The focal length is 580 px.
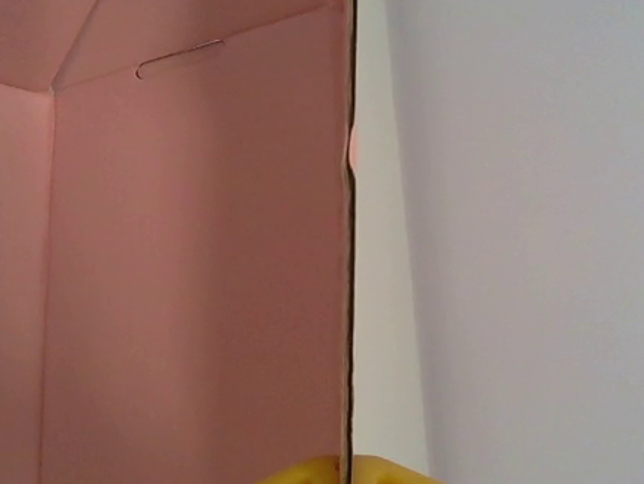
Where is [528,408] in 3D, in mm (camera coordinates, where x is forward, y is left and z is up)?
(537, -198, -159)

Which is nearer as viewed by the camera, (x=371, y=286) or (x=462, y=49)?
(x=371, y=286)

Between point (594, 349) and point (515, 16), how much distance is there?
30.9 cm

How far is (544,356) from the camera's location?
1.728 feet

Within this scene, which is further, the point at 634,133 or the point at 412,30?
the point at 412,30

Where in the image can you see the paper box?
(190, 293)

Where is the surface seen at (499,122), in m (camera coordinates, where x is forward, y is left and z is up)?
(0.532, -0.165, 0.110)

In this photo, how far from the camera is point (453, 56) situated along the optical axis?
548 millimetres

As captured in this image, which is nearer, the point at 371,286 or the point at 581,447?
the point at 371,286

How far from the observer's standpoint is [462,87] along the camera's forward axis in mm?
545

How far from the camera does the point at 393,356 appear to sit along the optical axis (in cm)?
47.6

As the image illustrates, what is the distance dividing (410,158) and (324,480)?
49.9 centimetres

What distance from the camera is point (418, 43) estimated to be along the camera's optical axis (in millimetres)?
559

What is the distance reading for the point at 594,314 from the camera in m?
0.505

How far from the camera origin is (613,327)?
0.498 metres

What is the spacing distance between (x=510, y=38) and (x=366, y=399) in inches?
13.70

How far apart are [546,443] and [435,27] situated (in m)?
0.411

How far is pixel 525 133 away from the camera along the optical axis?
1.713ft
